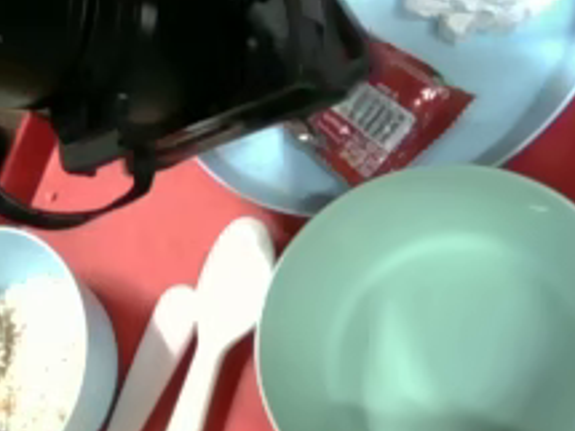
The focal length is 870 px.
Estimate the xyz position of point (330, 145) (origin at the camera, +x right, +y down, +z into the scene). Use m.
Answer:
(0.015, -0.027, 0.355)

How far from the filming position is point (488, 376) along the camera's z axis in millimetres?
326

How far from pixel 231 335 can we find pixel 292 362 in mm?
43

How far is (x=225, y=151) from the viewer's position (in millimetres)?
389

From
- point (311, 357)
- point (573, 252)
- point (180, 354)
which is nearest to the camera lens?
point (573, 252)

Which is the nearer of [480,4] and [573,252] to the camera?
[573,252]

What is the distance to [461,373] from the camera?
32.9 centimetres

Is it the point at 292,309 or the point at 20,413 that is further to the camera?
the point at 20,413

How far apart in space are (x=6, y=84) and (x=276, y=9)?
8.5 cm

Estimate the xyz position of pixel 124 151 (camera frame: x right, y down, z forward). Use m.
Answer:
(-0.055, -0.021, 0.287)

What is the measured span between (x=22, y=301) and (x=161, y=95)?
175 millimetres

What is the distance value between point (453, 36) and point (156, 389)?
187 mm

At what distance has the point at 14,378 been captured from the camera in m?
0.372

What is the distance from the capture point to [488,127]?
355 mm

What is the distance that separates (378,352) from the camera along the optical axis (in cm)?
34.0

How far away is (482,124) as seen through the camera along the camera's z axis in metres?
0.357

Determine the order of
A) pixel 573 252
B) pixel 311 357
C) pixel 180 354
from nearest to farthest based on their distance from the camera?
pixel 573 252, pixel 311 357, pixel 180 354

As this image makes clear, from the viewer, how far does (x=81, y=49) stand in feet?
0.737

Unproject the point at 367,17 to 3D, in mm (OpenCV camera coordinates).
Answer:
(32, -84, 392)

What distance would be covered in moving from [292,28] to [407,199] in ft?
0.288

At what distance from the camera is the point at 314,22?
10.75 inches

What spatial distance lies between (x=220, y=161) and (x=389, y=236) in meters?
0.090
